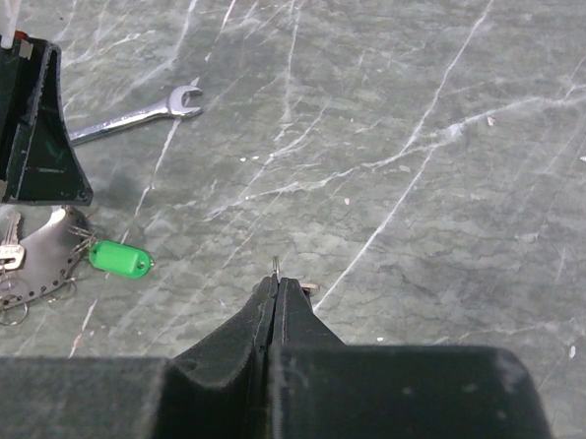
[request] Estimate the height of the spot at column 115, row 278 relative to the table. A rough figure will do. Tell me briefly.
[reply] It's 0.00 meters up.
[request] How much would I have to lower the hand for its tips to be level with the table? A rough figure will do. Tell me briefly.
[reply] I'd estimate 0.16 meters.
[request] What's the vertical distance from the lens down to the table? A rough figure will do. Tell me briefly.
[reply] It's 0.31 meters up.
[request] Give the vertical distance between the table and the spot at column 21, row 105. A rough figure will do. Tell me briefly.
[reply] It's 0.11 meters up.
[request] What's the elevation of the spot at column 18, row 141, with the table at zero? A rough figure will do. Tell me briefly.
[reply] Its height is 0.11 meters.
